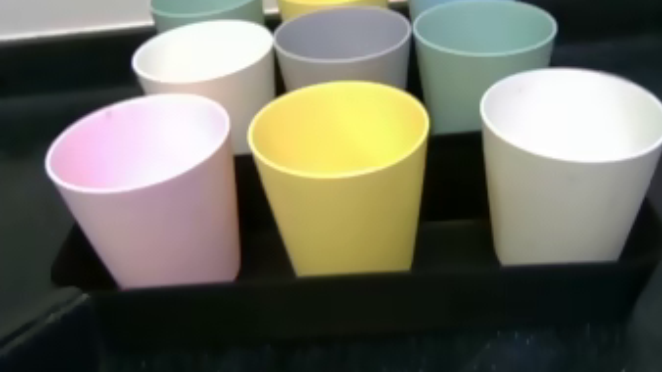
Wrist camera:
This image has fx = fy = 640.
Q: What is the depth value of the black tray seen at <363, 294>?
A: 27.1 centimetres
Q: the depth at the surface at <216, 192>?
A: 27.2 centimetres
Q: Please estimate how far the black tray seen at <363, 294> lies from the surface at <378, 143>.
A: 6.9 centimetres
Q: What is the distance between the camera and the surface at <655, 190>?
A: 34.1 centimetres
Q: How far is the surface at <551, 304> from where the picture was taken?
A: 27.3 centimetres
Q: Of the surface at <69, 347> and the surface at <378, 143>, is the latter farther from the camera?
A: Yes
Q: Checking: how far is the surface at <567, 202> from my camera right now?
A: 24.0 centimetres
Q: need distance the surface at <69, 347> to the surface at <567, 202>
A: 19.5 centimetres
